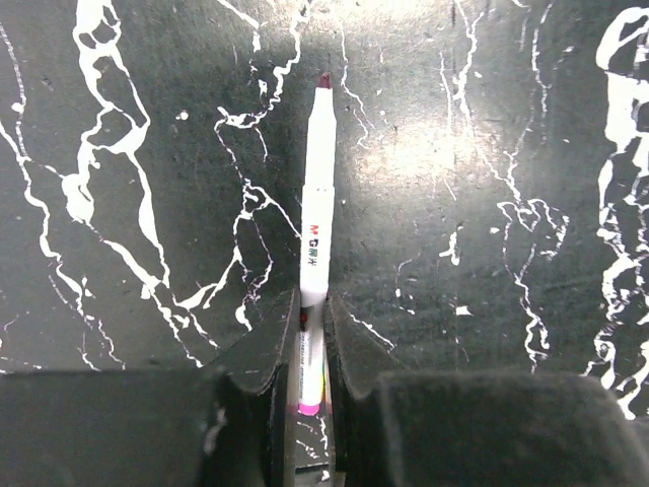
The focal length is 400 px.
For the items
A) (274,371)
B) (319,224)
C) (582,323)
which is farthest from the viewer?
(582,323)

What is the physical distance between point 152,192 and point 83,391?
0.14 m

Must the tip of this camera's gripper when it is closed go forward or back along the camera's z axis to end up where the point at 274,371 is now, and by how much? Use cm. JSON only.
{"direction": "back", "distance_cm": 7.6}

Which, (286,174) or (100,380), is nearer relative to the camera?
(100,380)

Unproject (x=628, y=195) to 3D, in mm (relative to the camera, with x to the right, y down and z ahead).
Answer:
(132, -22, 167)

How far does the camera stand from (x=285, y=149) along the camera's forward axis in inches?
6.11

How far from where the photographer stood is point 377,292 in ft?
0.61

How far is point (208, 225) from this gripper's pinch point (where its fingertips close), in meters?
0.06

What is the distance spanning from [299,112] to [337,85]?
17 millimetres

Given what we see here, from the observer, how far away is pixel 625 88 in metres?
0.15

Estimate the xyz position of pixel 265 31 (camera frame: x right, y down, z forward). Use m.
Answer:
(-0.018, -0.074, 0.137)

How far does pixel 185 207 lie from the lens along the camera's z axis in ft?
0.54

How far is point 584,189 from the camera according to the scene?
0.17 metres

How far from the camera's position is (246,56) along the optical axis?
0.14m

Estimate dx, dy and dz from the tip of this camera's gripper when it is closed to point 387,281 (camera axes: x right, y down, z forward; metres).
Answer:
(0.034, -0.003, 0.033)

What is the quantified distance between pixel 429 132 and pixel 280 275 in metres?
0.09

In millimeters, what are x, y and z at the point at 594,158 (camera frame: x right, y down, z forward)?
(113, -35, 160)

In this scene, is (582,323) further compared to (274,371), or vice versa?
(582,323)

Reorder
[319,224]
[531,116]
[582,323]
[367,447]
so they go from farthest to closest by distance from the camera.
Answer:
[582,323] > [531,116] > [319,224] > [367,447]

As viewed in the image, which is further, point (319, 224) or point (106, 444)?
point (319, 224)

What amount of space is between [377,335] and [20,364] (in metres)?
0.18

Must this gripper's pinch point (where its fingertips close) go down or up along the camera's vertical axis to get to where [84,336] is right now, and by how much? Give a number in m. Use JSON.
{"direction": "down", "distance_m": 0.025}

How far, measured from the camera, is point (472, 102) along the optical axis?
0.15 metres

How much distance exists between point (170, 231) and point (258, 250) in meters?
0.04

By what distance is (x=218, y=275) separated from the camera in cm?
17.9

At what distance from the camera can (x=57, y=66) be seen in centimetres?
14.0

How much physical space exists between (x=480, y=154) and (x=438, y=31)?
49 millimetres
